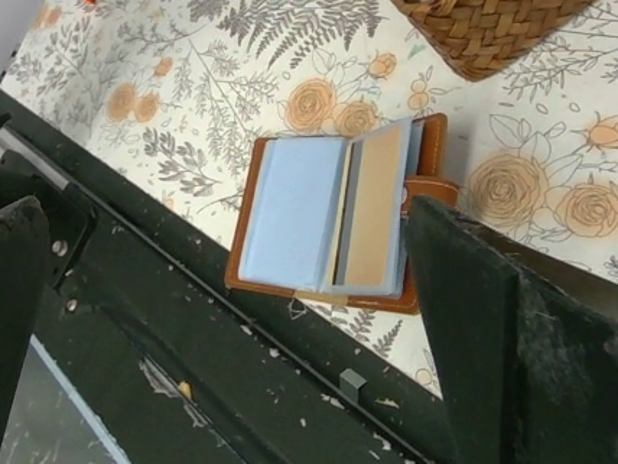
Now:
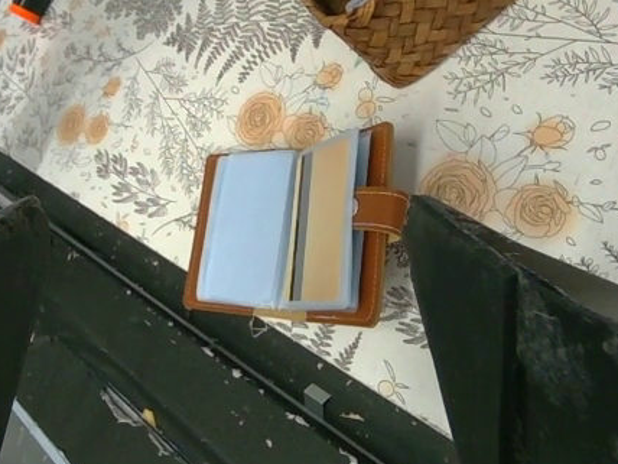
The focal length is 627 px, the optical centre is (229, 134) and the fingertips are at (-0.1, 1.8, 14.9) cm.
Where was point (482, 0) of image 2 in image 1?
out of view
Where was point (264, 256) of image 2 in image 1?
[308, 240]
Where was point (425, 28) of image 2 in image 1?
[507, 20]
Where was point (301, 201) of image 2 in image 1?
[348, 188]
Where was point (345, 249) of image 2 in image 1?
[392, 236]
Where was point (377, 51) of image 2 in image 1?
[456, 41]
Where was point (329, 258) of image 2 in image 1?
[375, 244]
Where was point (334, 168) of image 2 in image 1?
[384, 157]
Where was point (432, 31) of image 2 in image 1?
[514, 23]
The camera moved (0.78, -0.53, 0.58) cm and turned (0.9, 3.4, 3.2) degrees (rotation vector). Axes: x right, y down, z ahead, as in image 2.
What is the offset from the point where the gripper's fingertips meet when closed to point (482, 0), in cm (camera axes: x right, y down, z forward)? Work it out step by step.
Same point in image 1: out of view, so can't triangulate
Estimated depth: about 32.3 cm
Right of the camera = (x - centre x) * depth / focal length = (482 - 229) * 32.3 / 627 = 13.0 cm
Down from the camera = (y - centre y) * depth / focal length = (0 - 134) * 32.3 / 627 = -6.9 cm
Offset = (right, down, depth) - fingertips = (13.0, -6.9, 32.3) - (-0.1, 1.8, 14.9) = (13.1, -8.7, 17.4) cm
Between the fingers? no
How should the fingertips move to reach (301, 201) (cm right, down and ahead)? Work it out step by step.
Same point in image 1: (348, 188)
Lens distortion: small, but there's too little parallax to triangulate reliably
Estimated depth: about 36.4 cm
Right of the camera = (x - centre x) * depth / focal length = (301 - 229) * 36.4 / 627 = 4.2 cm
Down from the camera = (y - centre y) * depth / focal length = (201 - 134) * 36.4 / 627 = 3.9 cm
Offset = (right, down, depth) - fingertips = (4.2, 3.9, 36.4) - (-0.1, 1.8, 14.9) = (4.3, 2.1, 21.5) cm
Between the fingers? no
